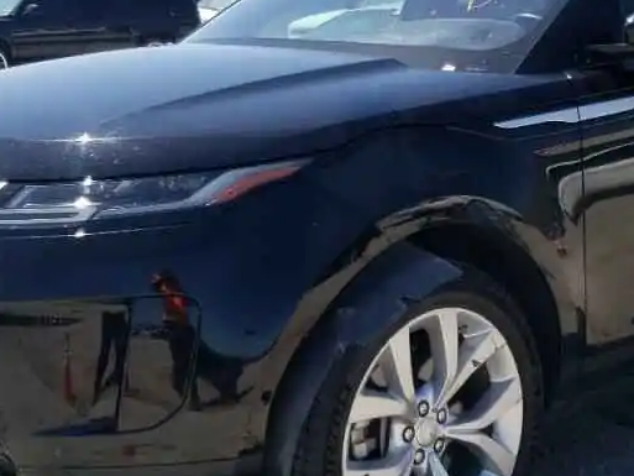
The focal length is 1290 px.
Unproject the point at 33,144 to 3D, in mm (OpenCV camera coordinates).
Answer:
(-645, -216, 2980)

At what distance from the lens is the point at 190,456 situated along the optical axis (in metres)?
2.88

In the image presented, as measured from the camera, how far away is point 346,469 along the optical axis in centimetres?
303

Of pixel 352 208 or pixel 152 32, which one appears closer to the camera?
pixel 352 208

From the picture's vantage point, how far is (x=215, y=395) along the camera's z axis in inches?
112

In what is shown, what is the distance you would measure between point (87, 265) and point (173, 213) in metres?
0.22

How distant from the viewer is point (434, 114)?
3.23 m

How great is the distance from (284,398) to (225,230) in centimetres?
42

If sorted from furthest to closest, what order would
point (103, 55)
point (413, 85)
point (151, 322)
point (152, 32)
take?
point (152, 32) → point (103, 55) → point (413, 85) → point (151, 322)

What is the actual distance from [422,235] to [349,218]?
1.01ft

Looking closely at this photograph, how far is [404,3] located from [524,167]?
3.07 feet

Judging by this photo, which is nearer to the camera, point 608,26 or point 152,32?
point 608,26

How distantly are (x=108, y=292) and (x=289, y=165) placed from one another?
501 mm

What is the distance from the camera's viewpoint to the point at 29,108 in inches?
128

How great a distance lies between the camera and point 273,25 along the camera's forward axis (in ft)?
14.2

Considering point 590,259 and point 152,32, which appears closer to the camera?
point 590,259

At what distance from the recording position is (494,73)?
347cm

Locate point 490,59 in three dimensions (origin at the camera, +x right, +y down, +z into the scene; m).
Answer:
(0.48, -0.49, 3.53)

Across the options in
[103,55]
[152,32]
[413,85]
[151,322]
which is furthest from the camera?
[152,32]

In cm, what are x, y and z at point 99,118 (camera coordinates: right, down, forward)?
(-51, -29, 308)

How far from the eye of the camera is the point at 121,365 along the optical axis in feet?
9.24

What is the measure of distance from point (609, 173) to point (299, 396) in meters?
1.19

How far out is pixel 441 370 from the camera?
3198mm
